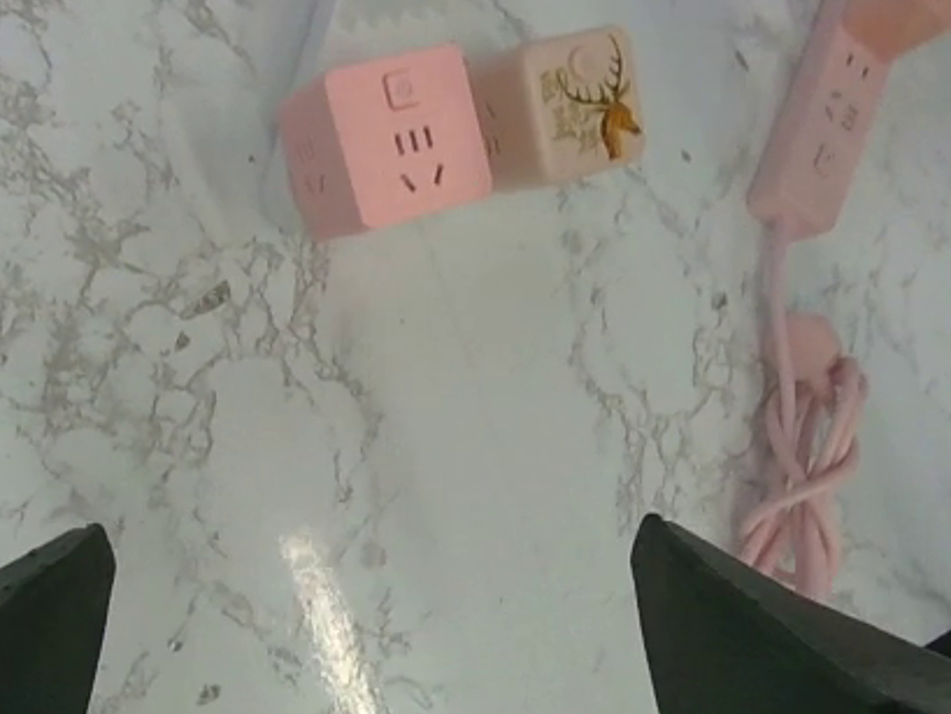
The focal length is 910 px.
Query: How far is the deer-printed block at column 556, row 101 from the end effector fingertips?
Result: 27.3 cm
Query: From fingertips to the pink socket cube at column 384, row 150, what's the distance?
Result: 22.3 cm
